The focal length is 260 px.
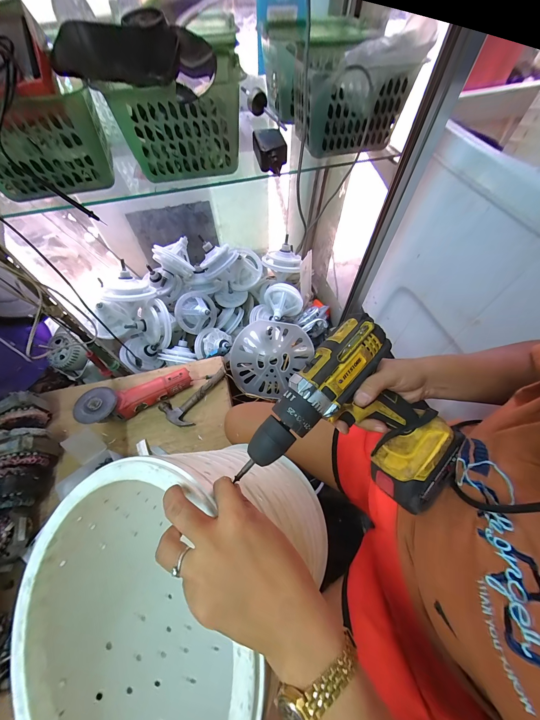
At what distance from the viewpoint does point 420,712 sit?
1.030ft

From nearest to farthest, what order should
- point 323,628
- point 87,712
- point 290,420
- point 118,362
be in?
point 323,628
point 290,420
point 87,712
point 118,362

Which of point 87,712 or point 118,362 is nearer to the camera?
point 87,712

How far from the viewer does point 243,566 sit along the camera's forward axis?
0.616 feet

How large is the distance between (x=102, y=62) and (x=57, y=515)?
71.9cm

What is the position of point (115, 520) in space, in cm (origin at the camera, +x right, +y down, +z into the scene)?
(-24.2, 25.2, 40.3)

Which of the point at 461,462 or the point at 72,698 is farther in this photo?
the point at 72,698

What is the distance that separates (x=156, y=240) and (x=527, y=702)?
3.570ft

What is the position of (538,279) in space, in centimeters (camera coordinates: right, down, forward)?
(41.0, -12.3, 39.2)

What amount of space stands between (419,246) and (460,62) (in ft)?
0.927

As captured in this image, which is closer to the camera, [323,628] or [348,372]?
[323,628]

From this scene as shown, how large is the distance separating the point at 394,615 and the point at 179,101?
744 millimetres

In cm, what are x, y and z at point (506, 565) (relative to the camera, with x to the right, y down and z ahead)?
(18.4, 16.0, 20.0)

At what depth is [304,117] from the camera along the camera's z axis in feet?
1.490

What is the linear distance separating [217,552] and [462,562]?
0.754 ft

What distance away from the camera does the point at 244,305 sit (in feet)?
3.367

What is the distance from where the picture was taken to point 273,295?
951 millimetres

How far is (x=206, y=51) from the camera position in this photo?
340 mm

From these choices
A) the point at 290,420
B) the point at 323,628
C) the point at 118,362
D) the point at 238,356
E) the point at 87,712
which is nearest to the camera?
the point at 323,628

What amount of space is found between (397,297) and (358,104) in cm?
43.7

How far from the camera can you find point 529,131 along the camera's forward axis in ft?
1.552

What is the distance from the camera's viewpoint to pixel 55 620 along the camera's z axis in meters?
0.310

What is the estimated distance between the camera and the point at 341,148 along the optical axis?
0.480 meters
